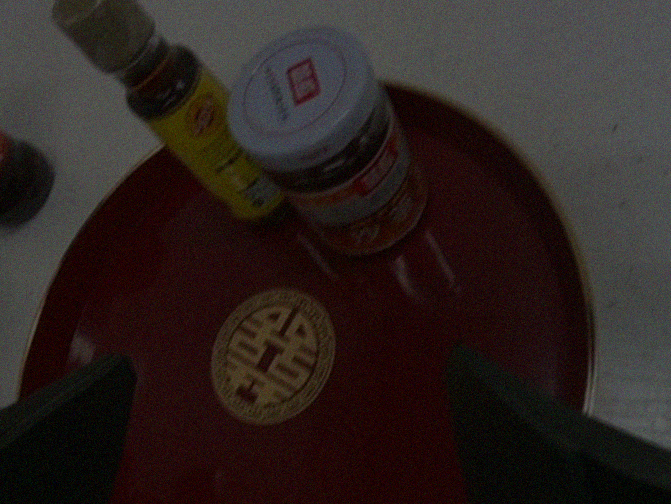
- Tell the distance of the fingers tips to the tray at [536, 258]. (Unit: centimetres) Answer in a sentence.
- The Euclidean distance from the gripper fingertips to the tray at [536, 258] is 16.4 centimetres.
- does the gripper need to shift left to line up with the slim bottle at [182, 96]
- Yes
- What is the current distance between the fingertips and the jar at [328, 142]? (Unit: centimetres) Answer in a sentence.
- The gap between the jaw tips and the jar at [328, 142] is about 10.6 centimetres.
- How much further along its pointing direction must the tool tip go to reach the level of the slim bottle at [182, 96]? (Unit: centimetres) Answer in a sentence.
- Projected onto the approach axis, the distance from the fingertips to the slim bottle at [182, 96] comes to 14.2 centimetres.
